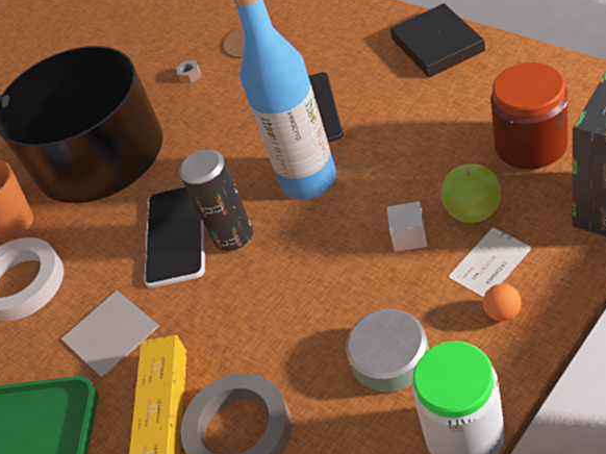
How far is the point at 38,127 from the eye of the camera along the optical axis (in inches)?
49.78

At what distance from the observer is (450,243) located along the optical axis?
3.268 ft

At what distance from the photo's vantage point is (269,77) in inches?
37.43

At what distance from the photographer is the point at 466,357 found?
0.76 metres

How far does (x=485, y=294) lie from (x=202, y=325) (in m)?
0.33

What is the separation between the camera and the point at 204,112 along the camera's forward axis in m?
1.25

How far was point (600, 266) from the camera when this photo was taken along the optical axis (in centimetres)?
92.8

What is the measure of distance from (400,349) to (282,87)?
31.7 cm

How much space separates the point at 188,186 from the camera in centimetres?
98.1

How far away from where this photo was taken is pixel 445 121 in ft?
3.70

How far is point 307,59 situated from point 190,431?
0.61 meters

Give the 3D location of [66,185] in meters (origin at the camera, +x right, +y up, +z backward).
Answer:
(-0.318, 0.055, -1.162)

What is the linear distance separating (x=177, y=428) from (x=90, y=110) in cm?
58.9

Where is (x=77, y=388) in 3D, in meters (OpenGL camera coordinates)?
(-0.255, -0.183, -0.984)

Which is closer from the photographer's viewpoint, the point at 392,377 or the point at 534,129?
the point at 392,377

